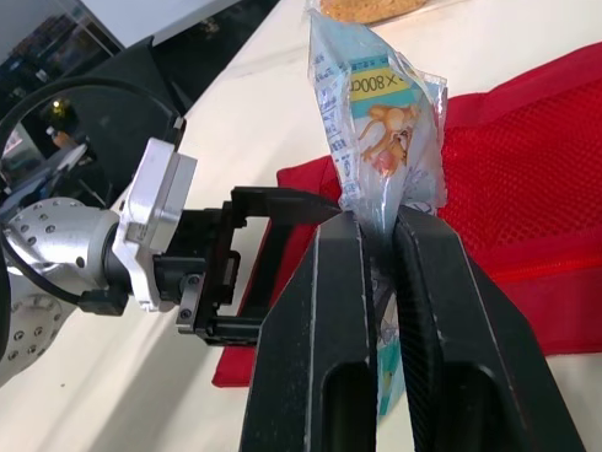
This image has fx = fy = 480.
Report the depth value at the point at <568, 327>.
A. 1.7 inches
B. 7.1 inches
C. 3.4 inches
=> B
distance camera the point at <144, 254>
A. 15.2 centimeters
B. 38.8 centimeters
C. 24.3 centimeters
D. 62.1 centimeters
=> C
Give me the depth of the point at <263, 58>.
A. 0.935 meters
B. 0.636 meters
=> B
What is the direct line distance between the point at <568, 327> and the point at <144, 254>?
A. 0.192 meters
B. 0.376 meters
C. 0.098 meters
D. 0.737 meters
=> A
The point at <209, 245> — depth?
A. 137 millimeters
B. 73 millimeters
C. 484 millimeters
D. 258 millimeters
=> D
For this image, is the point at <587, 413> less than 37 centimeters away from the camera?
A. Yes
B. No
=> A
